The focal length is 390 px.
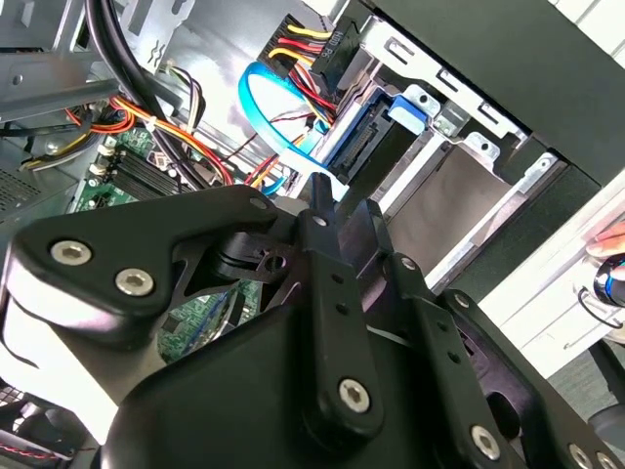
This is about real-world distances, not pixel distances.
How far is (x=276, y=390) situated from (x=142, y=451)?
23mm

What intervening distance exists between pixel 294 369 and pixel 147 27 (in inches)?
10.29

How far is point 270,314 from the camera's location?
83 millimetres

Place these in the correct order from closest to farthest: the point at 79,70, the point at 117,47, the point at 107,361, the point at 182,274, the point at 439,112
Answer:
the point at 107,361 → the point at 182,274 → the point at 439,112 → the point at 117,47 → the point at 79,70

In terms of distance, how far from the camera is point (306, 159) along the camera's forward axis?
0.176m

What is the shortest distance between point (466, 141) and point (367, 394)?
14.1 centimetres

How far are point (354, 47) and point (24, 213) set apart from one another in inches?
11.42

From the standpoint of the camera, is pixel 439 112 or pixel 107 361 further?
pixel 439 112

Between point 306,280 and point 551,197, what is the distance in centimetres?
13.1

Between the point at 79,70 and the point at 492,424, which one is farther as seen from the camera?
the point at 79,70

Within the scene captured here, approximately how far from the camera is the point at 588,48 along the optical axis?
0.141 metres

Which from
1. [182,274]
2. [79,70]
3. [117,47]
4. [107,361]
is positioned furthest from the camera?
[79,70]

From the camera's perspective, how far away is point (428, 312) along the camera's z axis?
98 millimetres

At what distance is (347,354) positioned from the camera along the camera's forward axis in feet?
0.234

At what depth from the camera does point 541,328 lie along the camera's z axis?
1.323ft

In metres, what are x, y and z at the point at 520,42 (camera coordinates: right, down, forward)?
(0.077, -0.070, 0.141)

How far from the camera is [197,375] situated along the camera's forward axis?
0.204 ft

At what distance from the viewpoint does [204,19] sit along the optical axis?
0.300 m

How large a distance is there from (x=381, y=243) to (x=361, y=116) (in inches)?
2.91

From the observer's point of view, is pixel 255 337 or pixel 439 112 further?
pixel 439 112

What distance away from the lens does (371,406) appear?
63 millimetres

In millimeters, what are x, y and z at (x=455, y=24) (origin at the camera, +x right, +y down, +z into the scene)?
(53, -76, 140)

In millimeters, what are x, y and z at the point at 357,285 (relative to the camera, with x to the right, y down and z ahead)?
(11, 13, 93)
